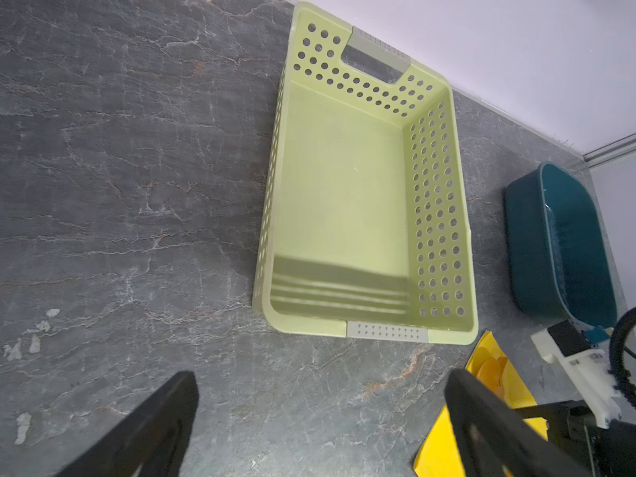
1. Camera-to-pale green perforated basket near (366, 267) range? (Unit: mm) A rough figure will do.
317
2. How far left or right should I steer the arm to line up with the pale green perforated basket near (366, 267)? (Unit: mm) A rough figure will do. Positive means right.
+62
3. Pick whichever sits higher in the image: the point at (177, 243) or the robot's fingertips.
the point at (177, 243)
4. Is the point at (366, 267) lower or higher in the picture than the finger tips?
higher
